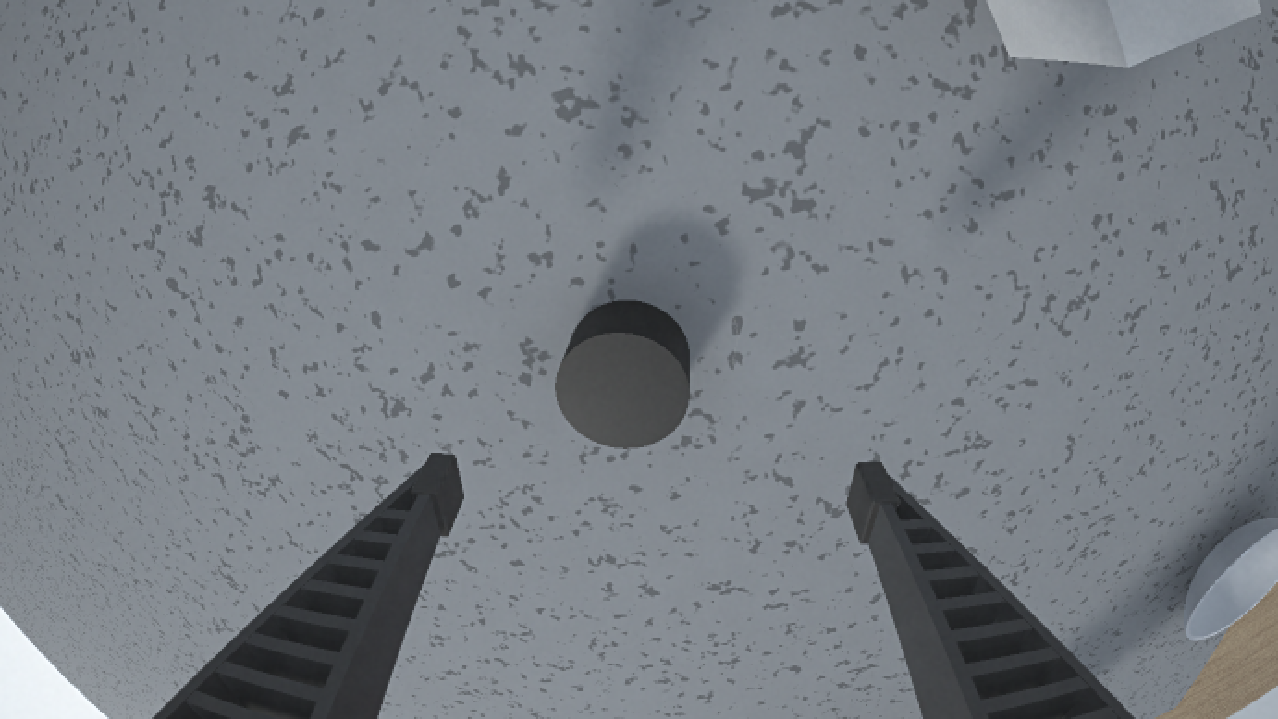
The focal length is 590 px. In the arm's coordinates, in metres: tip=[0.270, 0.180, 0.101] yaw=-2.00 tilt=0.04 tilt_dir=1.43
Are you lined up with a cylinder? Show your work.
Cylinder: pixel (626, 376)
Spot straight below the gripper: (661, 415)
Gap right in the image: about -0.010 m
Gap up in the image: about 0.012 m
Image right, in the arm's axes = (cos(yaw), sin(yaw)) = (cos(-2.00), sin(-2.00)) = (-0.416, -0.909)
Image up, in the arm's axes = (-sin(yaw), cos(yaw)) = (0.909, -0.416)
Move = gap right * image right + gap up * image up = -0.010 * (-0.416, -0.909) + 0.012 * (0.909, -0.416) = (0.015, 0.004) m
New position = tip + move = (0.270, 0.180) + (0.015, 0.004) = (0.285, 0.184) m
Distance to move = sqrt(0.015^2 + 0.004^2) = 0.016 m
Lined up (within 0.02 m)? 0.016 < 0.02, so yes
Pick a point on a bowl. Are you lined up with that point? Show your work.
Bowl: pixel (1240, 577)
Spot straight below the gripper: (661, 415)
Gap right in the image: about 0.374 m
Gap up in the image: about -0.131 m
Image right, in the arm's axes = (cos(yaw), sin(yaw)) = (cos(-2.00), sin(-2.00)) = (-0.416, -0.909)
Image up, in the arm's axes = (-sin(yaw), cos(yaw)) = (0.909, -0.416)
Move = gap right * image right + gap up * image up = 0.374 * (-0.416, -0.909) + (-0.131) * (0.909, -0.416) = (-0.275, -0.285) m
New position = tip + move = (0.270, 0.180) + (-0.275, -0.285) = (-0.005, -0.105) m
Distance to move = sqrt((-0.275)^2 + (-0.285)^2) = 0.396 m
Lined up (within 0.02 m)? 0.396 >= 0.02, so no
